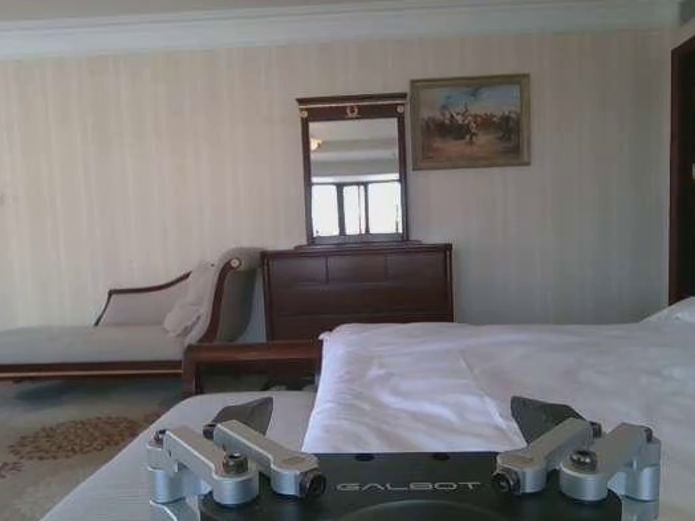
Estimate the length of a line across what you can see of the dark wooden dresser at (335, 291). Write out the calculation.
True span: about 112.5 cm
Edge pixels: (264, 294), (451, 287)
Span in the image = sqrt((451 - 264)^2 + (294 - 287)^2) = 187 px
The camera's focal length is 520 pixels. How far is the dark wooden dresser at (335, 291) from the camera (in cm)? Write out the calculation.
Depth = focal length * true span / span in the image = 520 * 112.5 / 187 = 312.8 cm
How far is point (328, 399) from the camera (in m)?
0.997
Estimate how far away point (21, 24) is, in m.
3.453
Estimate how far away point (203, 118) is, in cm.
353.2
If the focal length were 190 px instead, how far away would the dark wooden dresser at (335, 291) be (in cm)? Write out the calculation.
Depth = focal length * true span / span in the image = 190 * 112.5 / 187 = 114.3 cm
